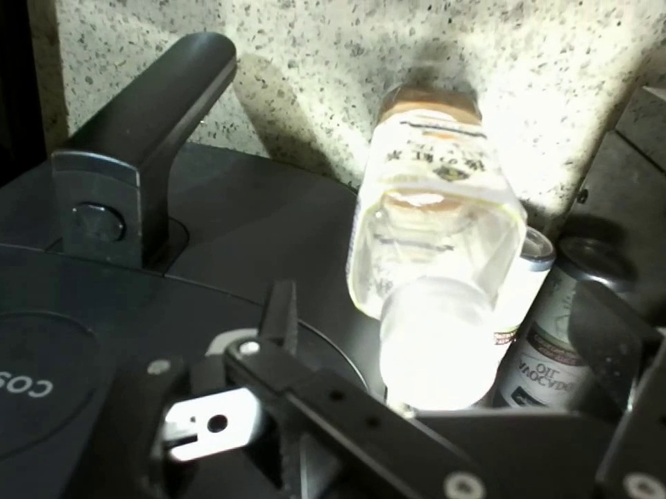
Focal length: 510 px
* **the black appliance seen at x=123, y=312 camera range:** 187 millimeters
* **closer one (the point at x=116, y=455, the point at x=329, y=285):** the point at x=116, y=455
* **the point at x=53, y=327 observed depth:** 176 millimeters
